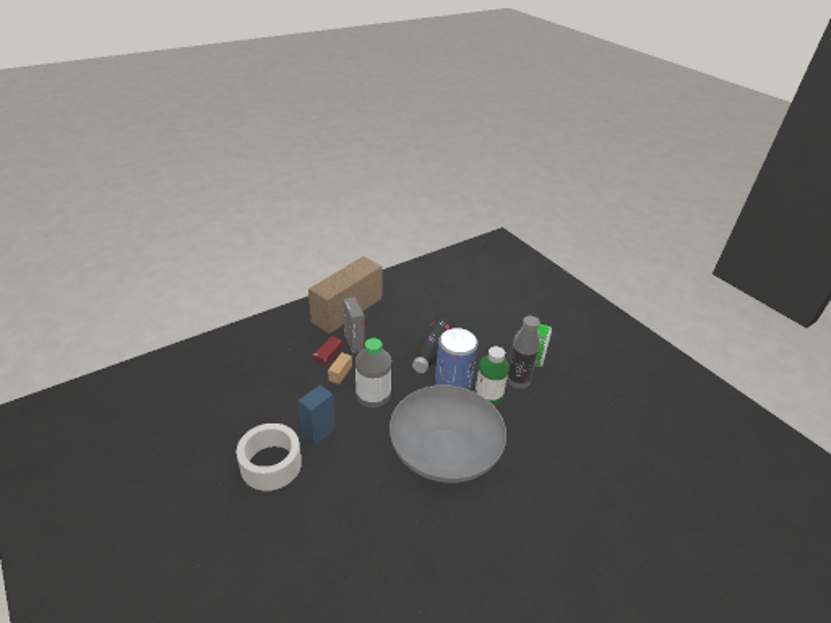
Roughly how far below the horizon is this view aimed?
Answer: 40 deg
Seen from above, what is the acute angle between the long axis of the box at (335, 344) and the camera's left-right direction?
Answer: 63 deg
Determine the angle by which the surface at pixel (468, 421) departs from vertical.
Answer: 60 deg
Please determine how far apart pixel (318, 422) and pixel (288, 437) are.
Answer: 2 in
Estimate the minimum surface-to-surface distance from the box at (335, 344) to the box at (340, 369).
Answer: 1 in
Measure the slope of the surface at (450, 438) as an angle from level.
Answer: 1 deg
